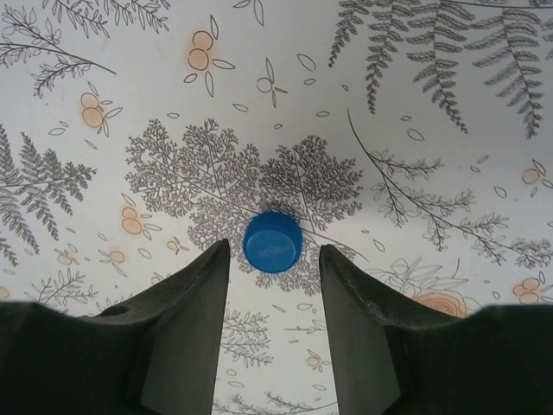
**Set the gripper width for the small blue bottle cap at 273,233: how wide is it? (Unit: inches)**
The estimated width of the small blue bottle cap at 273,233 is 1.1 in.

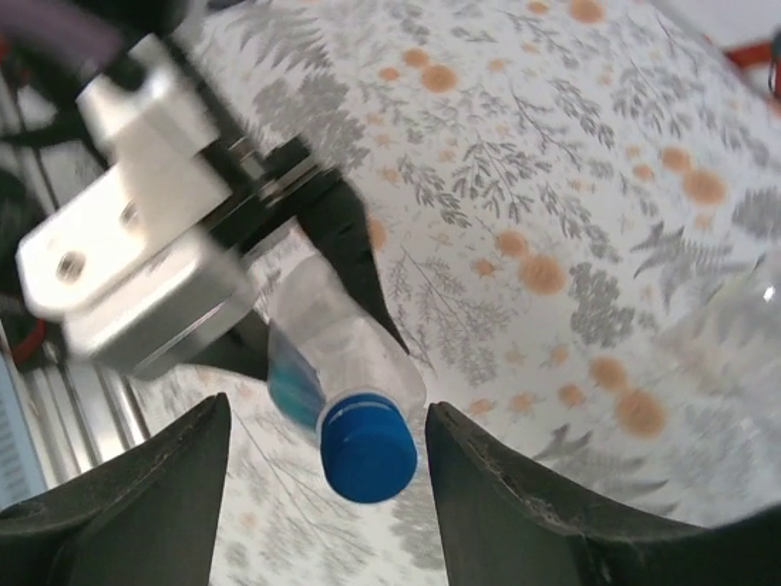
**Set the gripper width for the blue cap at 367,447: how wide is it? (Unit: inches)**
The estimated width of the blue cap at 367,447 is 1.1 in.

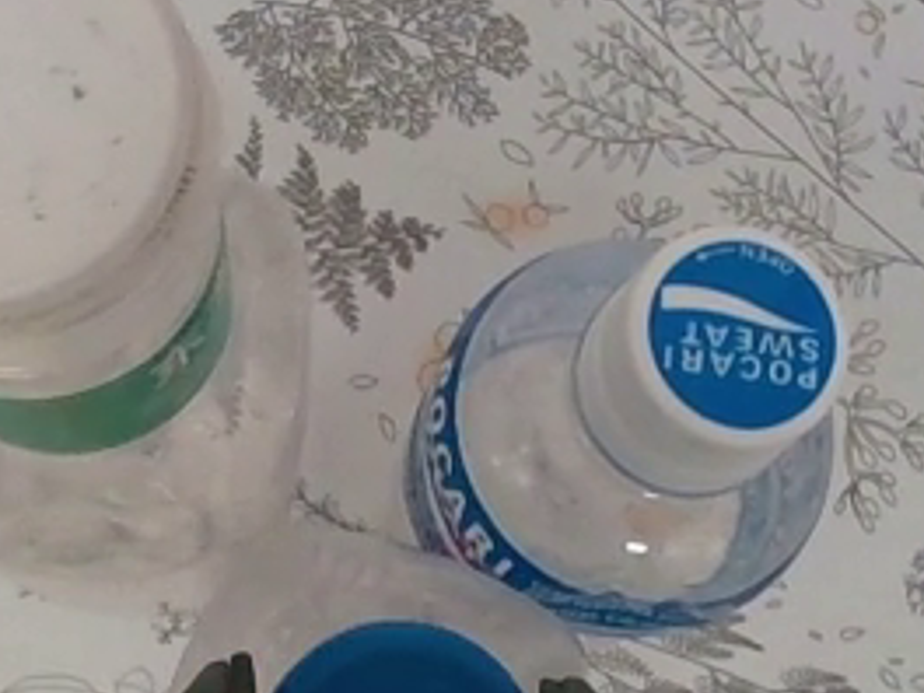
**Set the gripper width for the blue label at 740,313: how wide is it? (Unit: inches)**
The estimated width of the blue label at 740,313 is 0.9 in.

